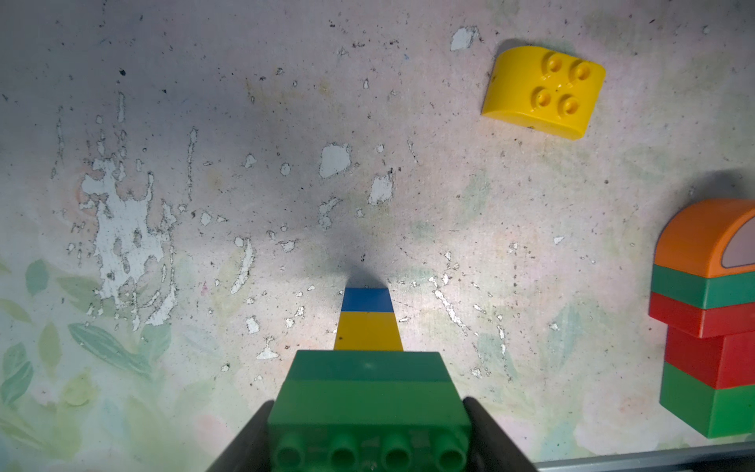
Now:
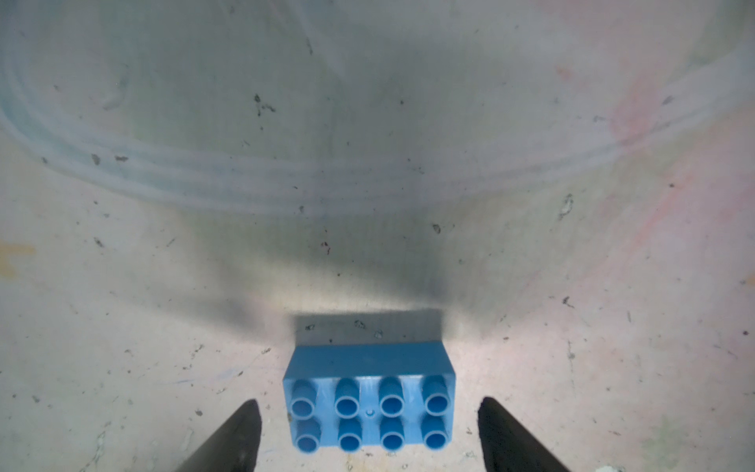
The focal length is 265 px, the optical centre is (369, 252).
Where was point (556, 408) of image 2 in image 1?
out of view
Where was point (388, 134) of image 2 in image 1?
out of view
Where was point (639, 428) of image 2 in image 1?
out of view
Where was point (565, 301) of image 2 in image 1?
out of view
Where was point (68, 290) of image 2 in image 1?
out of view
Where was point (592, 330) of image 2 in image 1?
out of view
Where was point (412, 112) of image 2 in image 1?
out of view
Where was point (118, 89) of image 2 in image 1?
out of view
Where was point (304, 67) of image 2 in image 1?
out of view
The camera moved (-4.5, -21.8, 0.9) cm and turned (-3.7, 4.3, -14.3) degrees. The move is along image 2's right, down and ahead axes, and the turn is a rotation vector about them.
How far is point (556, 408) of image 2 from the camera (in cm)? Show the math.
Match in image 1: out of view, so can't triangulate
Depth by eye ~ 12.4 cm
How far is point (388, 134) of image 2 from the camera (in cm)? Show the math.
Match in image 1: out of view, so can't triangulate
Depth by eye ~ 9.0 cm
